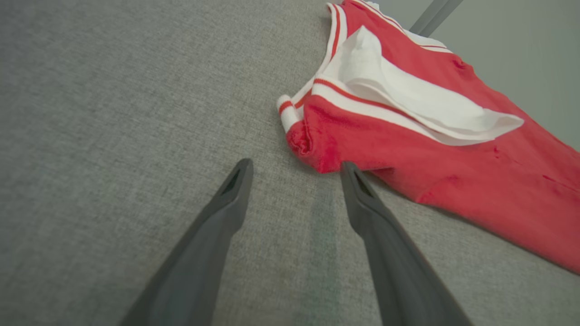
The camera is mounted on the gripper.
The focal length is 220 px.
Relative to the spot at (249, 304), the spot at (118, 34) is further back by 3.1 cm.
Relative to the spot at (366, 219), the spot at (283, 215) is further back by 2.0 cm.
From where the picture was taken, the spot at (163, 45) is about 11.5 cm away.
